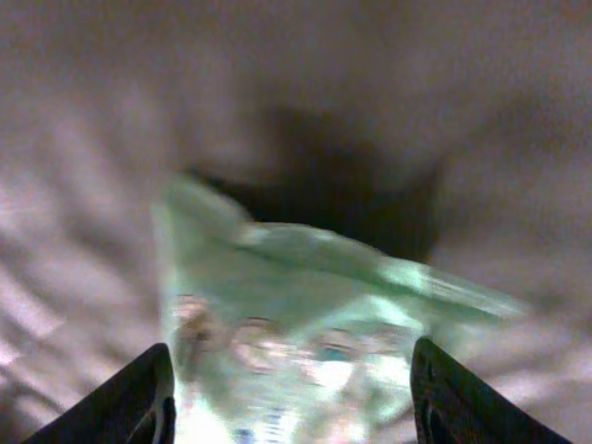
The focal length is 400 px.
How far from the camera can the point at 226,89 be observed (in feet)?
0.302

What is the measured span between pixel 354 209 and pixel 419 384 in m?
0.043

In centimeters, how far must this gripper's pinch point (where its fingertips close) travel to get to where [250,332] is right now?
1.5

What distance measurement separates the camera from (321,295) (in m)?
0.100

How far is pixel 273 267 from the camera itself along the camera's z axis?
0.102 m

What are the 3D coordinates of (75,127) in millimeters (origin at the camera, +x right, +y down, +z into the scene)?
(-56, -24, 102)

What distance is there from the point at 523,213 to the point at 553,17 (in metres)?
0.043

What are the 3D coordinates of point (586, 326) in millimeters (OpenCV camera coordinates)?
(79, 28, 109)

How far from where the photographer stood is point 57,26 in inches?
3.55

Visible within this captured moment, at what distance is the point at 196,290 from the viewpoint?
0.106 m

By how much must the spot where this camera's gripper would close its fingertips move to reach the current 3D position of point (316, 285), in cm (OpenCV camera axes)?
(0.6, -1.8, 0.5)

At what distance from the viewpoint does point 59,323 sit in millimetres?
138

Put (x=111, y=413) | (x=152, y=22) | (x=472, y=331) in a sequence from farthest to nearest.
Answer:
(x=472, y=331), (x=152, y=22), (x=111, y=413)

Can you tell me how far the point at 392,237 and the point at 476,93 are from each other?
0.039m

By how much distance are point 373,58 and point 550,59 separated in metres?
0.035

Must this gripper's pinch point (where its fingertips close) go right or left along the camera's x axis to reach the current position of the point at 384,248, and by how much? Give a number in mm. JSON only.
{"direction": "right", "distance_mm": 24}

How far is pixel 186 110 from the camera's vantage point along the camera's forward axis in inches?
3.77

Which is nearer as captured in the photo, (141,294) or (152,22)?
(152,22)

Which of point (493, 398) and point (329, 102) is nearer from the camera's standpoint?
point (493, 398)

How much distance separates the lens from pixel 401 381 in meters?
0.112

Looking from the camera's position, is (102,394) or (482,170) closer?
(102,394)

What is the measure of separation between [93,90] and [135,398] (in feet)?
0.234

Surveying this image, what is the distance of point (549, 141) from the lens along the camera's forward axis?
8.7 cm

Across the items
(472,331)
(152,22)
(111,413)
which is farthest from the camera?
(472,331)

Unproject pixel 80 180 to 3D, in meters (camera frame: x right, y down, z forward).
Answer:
(-0.059, -0.011, 0.109)

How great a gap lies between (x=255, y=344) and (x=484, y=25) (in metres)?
0.090

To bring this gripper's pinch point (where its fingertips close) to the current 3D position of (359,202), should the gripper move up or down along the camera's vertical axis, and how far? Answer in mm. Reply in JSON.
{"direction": "up", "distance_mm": 39}
